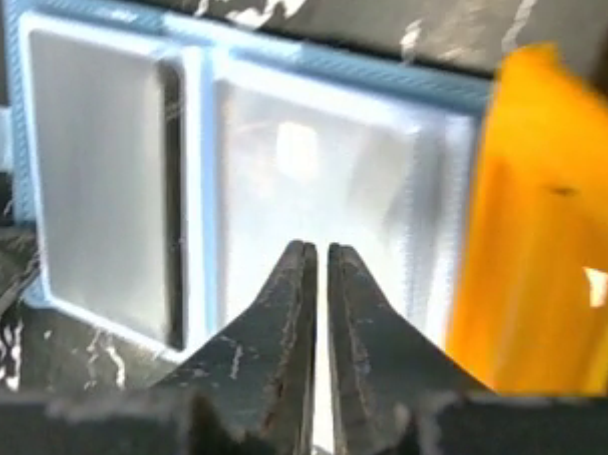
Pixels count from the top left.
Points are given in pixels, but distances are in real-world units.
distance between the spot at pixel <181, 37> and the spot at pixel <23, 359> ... 16.0 cm
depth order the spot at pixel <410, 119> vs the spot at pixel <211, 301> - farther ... the spot at pixel <211, 301>
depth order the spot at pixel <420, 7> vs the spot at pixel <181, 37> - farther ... the spot at pixel <181, 37>
